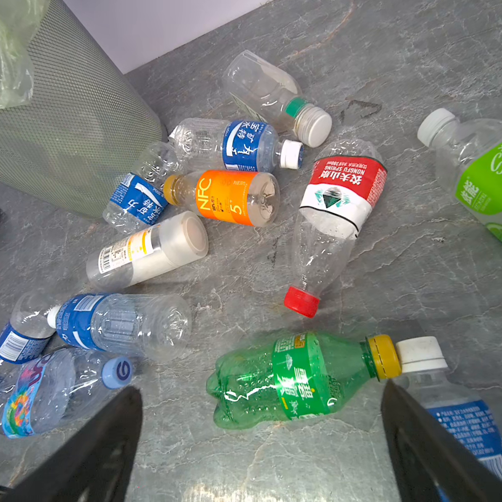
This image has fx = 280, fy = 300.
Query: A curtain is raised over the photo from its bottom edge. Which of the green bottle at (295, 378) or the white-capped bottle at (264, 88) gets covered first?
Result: the green bottle
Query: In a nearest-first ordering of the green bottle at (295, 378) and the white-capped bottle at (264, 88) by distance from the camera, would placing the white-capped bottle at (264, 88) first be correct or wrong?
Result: wrong
